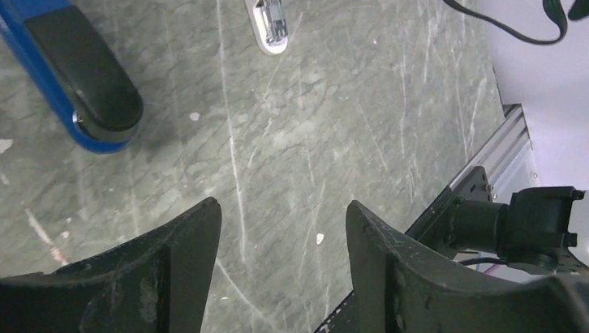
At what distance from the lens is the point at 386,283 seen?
0.270ft

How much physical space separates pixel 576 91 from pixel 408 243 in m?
0.614

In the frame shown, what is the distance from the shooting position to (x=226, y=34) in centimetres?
27.3

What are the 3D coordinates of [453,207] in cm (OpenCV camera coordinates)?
(20.4, 5.2, 44.7)

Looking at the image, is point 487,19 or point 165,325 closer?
point 165,325

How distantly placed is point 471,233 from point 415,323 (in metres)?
0.406

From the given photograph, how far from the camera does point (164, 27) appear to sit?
244 mm

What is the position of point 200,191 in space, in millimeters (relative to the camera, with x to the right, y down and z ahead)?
(-70, 19, 261)

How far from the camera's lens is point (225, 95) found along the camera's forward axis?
0.273 m

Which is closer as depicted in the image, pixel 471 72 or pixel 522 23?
pixel 471 72

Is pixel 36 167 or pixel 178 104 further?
pixel 178 104

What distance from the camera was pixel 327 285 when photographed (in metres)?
0.337

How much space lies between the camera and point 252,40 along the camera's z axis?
0.287 meters

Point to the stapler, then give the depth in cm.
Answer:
(75, 72), 16.3 cm

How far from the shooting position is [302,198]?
1.045 feet

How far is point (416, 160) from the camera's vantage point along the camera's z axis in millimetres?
424

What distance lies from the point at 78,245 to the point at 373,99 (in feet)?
0.975

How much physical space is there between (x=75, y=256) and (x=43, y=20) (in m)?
0.135
